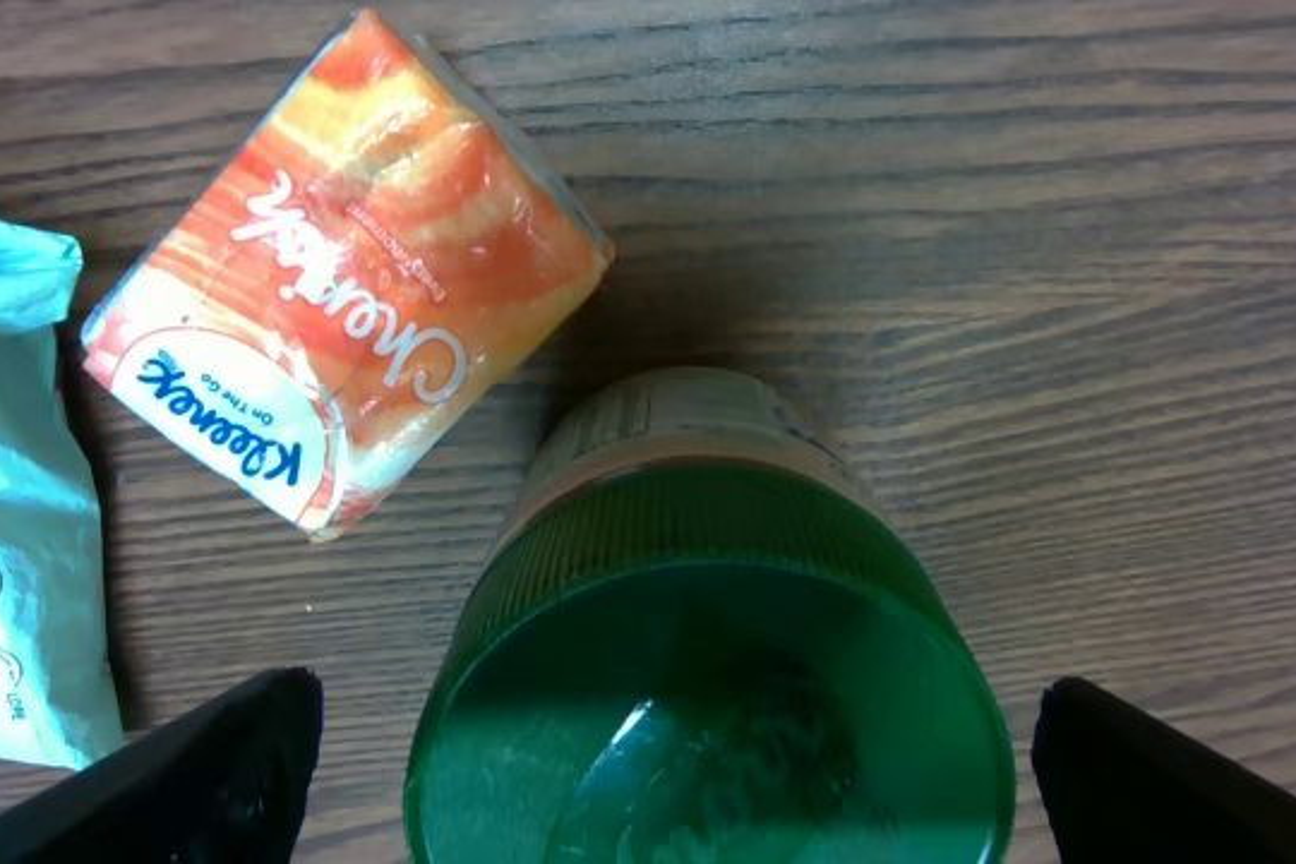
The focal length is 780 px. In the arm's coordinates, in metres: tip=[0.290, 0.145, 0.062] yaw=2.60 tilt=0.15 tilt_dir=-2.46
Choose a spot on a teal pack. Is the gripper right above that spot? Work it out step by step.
Teal pack: at (20, 704)
Spot straight below the gripper: (665, 502)
Offset right in the image ≈ -0.123 m
Offset up in the image ≈ -0.033 m
Image right, in the arm's axes = (cos(yaw), sin(yaw)) = (cos(2.60), sin(2.60)) = (-0.857, 0.516)
Image up, in the arm's axes = (-sin(yaw), cos(yaw)) = (-0.516, -0.857)
Move = offset right * image right + offset up * image up = -0.123 * (-0.857, 0.516) + (-0.033) * (-0.516, -0.857) = (0.122, -0.035) m
New position = tip + move = (0.290, 0.145) + (0.122, -0.035) = (0.412, 0.110) m
Length of the move = sqrt(0.122^2 + (-0.035)^2) = 0.127 m
Lined up (within 0.02 m)? 0.127 >= 0.02, so no
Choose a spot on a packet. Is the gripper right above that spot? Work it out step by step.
Packet: at (382, 255)
Spot straight below the gripper: (665, 502)
Offset right in the image ≈ -0.045 m
Offset up in the image ≈ 0.051 m
Image right, in the arm's axes = (cos(yaw), sin(yaw)) = (cos(2.60), sin(2.60)) = (-0.857, 0.516)
Image up, in the arm's axes = (-sin(yaw), cos(yaw)) = (-0.516, -0.857)
Move = offset right * image right + offset up * image up = -0.045 * (-0.857, 0.516) + 0.051 * (-0.516, -0.857) = (0.012, -0.067) m
New position = tip + move = (0.290, 0.145) + (0.012, -0.067) = (0.302, 0.078) m
Length of the move = sqrt(0.012^2 + (-0.067)^2) = 0.068 m
Lined up (within 0.02 m)? 0.068 >= 0.02, so no
